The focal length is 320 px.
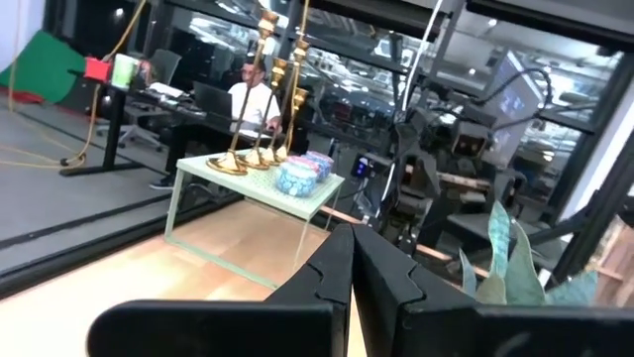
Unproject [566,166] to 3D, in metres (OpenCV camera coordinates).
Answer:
(2.497, -0.158, 3.215)

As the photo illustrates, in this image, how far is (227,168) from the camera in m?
0.495

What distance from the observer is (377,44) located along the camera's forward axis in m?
3.484

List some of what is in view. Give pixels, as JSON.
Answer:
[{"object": "person", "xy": [253, 99]}]

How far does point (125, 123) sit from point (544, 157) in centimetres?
474.1

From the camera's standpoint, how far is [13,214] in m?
1.813

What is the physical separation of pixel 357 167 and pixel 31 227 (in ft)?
9.417

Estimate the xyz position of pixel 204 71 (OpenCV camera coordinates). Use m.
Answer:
(-1.377, -1.309, 3.807)

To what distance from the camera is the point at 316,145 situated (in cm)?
382.5

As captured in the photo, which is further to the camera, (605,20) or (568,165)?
(568,165)

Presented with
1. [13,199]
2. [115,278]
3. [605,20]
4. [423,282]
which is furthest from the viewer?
[605,20]

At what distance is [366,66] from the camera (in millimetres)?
3552

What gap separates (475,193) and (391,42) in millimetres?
3343

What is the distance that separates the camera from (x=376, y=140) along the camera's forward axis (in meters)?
3.635

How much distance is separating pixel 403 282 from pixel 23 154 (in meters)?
3.511

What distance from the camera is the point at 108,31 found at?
12.920 feet

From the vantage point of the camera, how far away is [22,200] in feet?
6.456

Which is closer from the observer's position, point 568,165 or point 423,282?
point 423,282
